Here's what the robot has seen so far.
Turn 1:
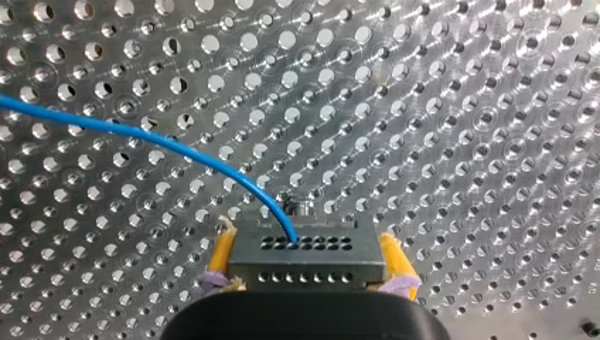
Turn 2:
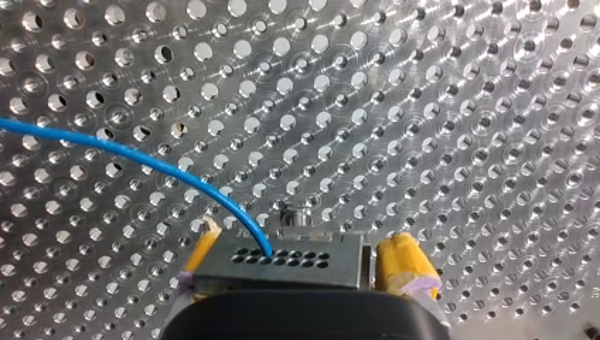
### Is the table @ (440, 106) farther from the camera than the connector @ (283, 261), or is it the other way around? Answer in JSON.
{"result": "table"}

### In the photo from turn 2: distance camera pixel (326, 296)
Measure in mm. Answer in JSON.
{"result_mm": 83}

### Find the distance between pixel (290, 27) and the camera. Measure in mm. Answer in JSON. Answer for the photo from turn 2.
{"result_mm": 218}

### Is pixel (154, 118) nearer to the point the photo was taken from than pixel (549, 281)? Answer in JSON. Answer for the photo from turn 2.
{"result": true}

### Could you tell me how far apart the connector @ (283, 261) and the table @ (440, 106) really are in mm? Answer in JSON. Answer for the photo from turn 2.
{"result_mm": 166}

